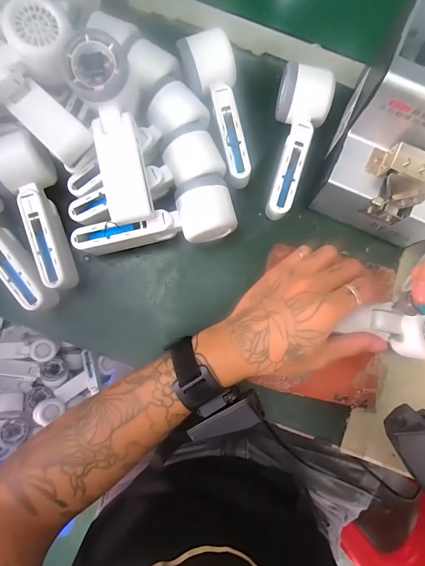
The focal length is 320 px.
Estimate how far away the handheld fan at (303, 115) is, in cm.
35.1
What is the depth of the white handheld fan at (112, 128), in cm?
31.3
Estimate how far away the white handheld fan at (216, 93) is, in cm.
34.9
